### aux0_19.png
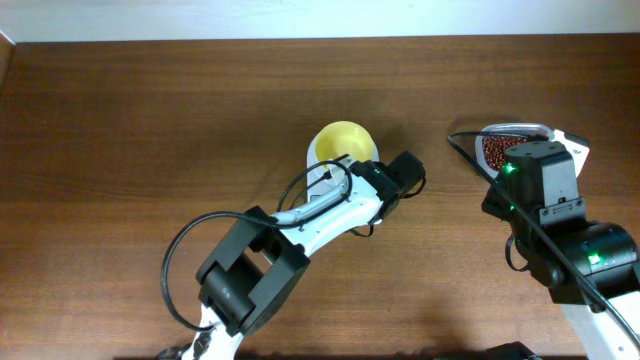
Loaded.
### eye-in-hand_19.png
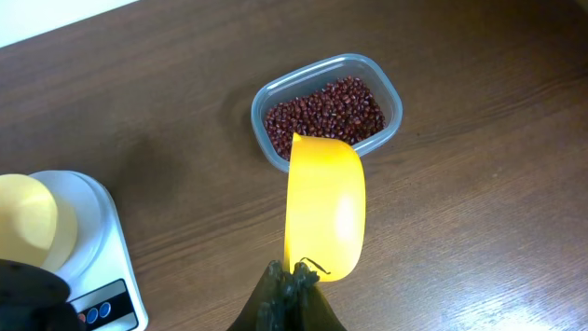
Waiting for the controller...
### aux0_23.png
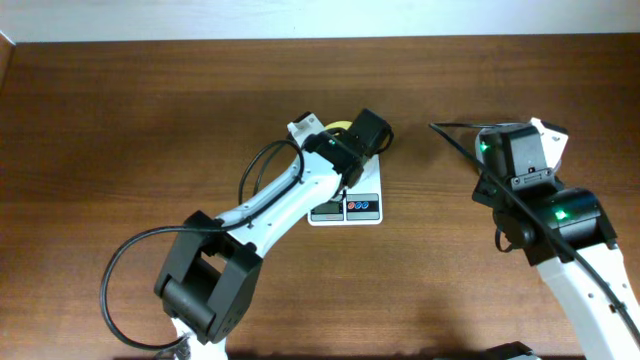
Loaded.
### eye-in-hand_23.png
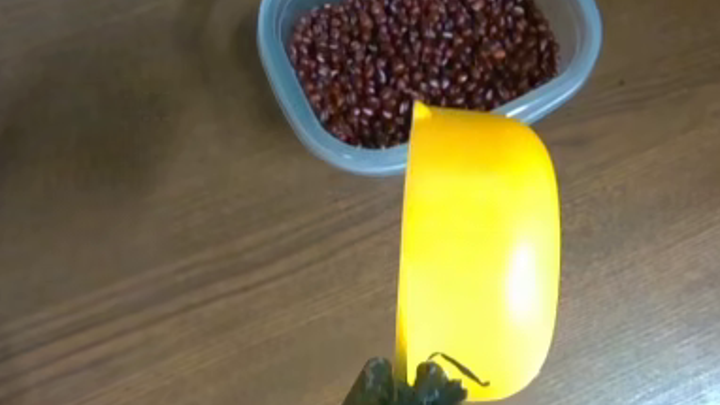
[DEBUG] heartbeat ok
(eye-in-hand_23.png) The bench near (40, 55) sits 36 cm from the camera.
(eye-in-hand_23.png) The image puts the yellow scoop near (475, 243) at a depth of 10 cm.
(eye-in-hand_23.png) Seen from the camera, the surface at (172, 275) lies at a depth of 34 cm.
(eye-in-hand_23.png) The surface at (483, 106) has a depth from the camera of 31 cm.
